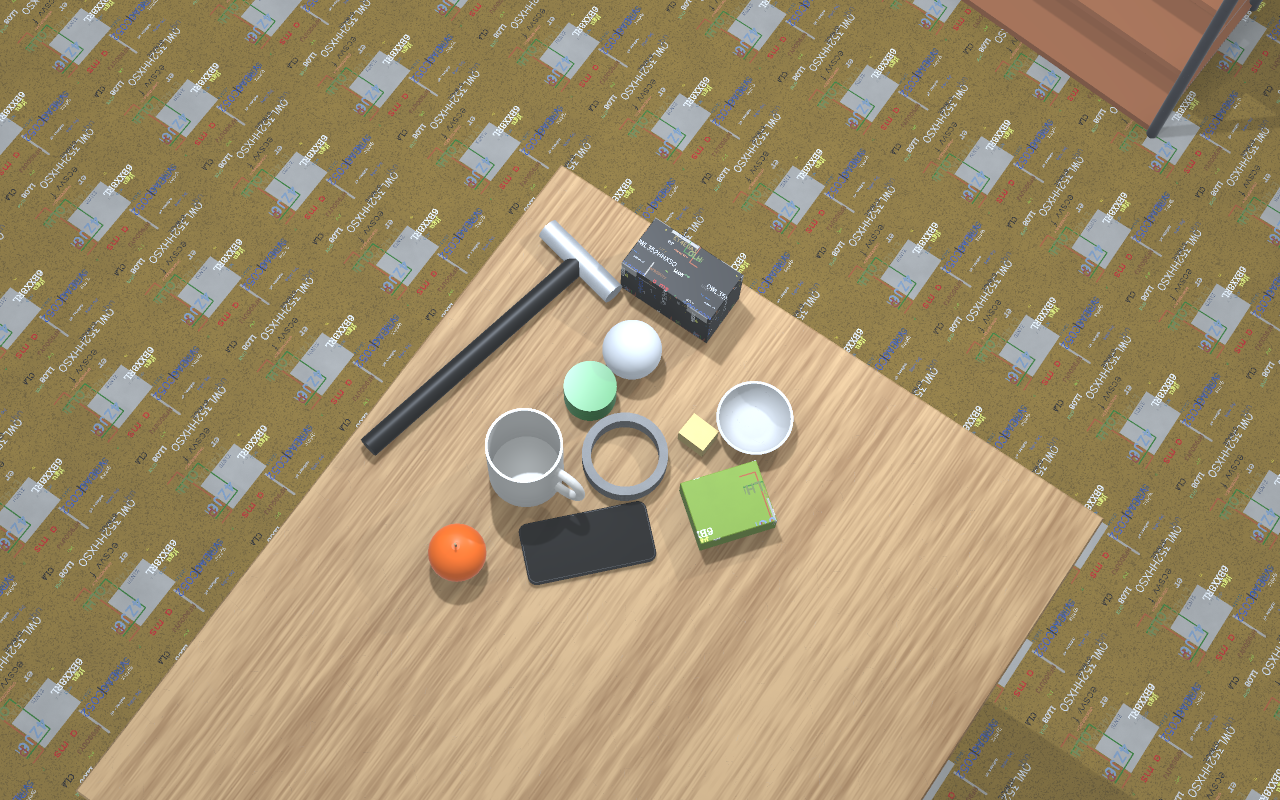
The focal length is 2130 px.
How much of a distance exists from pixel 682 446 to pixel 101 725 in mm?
1078

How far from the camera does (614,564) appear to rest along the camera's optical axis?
2331 millimetres

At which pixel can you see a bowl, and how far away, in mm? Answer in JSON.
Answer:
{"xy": [754, 417], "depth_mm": 2391}

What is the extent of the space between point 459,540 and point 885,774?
0.520 m

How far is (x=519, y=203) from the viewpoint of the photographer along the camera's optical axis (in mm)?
3241

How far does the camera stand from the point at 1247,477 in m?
3.136

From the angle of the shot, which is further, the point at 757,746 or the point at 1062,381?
the point at 1062,381

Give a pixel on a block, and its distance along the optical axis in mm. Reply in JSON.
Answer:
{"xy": [698, 435], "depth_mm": 2362}

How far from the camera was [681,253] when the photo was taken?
2373 millimetres

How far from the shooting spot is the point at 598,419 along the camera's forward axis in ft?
7.839

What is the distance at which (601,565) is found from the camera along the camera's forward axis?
2.330 metres

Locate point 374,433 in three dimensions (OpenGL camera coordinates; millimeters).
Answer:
(-293, -37, -2352)

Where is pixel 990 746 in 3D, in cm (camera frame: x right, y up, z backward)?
(49.4, -48.9, -300.4)

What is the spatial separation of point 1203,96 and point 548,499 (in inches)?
58.97

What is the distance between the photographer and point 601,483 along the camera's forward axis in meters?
2.342

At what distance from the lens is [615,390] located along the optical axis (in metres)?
2.364

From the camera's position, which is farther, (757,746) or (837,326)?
(837,326)

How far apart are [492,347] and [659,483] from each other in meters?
0.242
